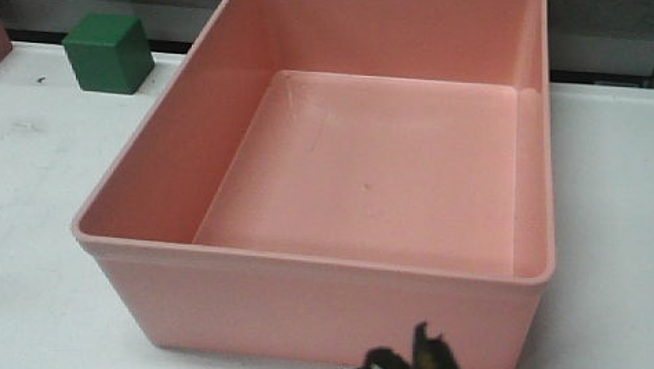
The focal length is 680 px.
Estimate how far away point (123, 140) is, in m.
0.552
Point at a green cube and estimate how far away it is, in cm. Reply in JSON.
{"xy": [108, 49], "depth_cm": 56.4}
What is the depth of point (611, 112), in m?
0.573
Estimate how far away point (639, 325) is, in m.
0.418
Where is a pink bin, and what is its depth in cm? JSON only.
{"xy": [333, 185], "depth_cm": 50.5}
